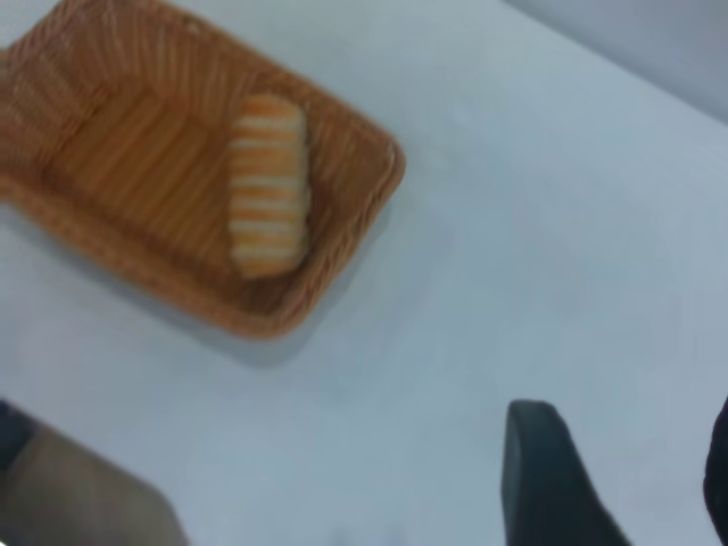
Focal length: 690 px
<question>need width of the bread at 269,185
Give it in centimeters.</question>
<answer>That'd be about 6.1 centimeters.</answer>
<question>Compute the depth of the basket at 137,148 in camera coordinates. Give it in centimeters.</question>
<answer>Estimated at 58.6 centimeters.</answer>
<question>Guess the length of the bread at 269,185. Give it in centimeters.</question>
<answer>Roughly 14.2 centimeters.</answer>
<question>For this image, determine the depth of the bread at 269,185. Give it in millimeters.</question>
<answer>The camera is 523 millimeters from the bread at 269,185.</answer>
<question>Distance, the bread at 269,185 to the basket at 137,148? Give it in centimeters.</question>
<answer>Straight line: 14.0 centimeters.</answer>
